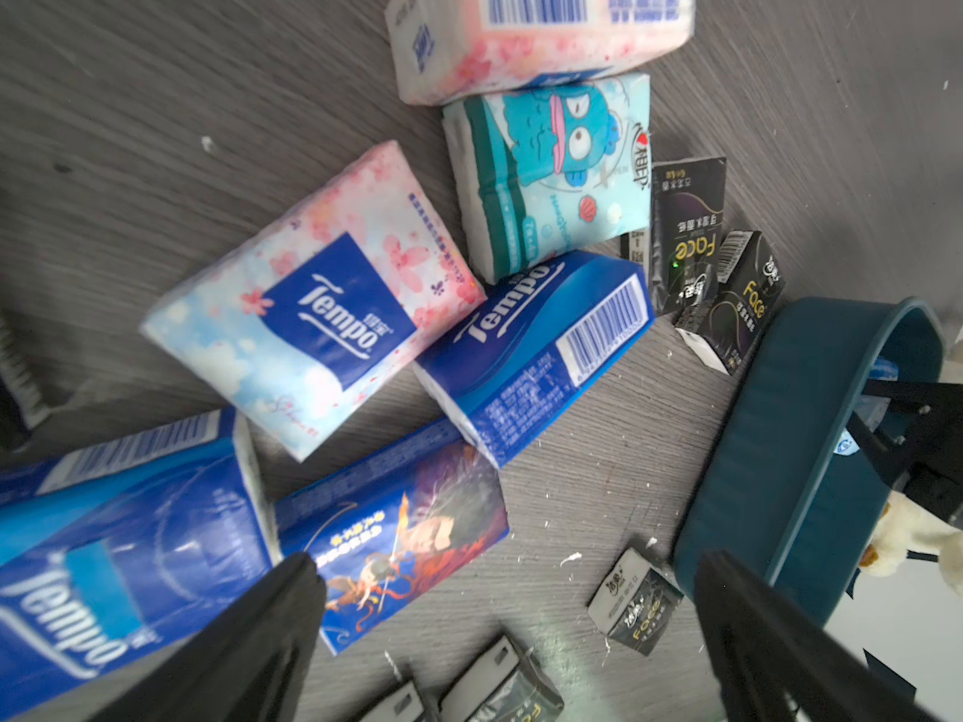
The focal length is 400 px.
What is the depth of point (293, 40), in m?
0.111
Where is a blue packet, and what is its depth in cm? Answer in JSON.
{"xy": [79, 558], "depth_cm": 9.4}
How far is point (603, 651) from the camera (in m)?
0.285
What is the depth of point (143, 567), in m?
0.101
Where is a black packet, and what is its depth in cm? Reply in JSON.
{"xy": [721, 334], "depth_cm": 21.5}
